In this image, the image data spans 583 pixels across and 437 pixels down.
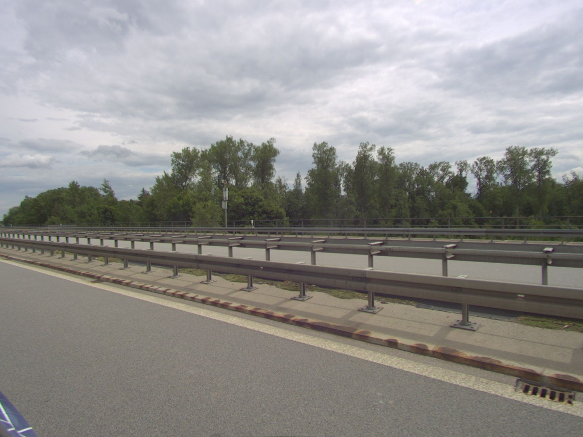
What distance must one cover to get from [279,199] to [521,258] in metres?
72.5

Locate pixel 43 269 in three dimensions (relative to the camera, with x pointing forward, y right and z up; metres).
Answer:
(11.75, -8.11, -1.61)

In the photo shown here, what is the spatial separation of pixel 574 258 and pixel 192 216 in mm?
69015

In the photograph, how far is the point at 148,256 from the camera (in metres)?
8.99

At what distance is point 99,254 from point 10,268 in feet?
12.9

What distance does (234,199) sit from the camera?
2834 inches

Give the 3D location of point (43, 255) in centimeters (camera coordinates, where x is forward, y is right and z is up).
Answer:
(1524, -1055, -151)

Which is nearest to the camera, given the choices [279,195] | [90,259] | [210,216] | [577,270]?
[577,270]

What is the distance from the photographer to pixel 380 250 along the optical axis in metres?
6.99

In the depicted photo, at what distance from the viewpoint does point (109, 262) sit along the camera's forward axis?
11641 millimetres

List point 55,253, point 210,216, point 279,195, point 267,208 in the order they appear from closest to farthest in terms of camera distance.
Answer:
point 55,253
point 210,216
point 267,208
point 279,195

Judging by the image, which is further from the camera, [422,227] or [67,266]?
[422,227]

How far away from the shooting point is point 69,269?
36.7 ft

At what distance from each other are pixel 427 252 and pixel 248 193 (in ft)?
229

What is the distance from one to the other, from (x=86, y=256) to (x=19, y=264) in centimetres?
250

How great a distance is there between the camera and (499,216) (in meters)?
18.0

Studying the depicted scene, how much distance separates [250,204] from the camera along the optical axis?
74.5m

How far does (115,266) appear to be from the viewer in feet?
35.6

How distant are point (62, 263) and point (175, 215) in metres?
63.3

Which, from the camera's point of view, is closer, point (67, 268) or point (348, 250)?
point (348, 250)

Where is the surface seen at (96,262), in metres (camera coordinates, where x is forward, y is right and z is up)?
(11.73, -6.38, -1.40)

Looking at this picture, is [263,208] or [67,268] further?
[263,208]

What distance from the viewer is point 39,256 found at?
1473 centimetres
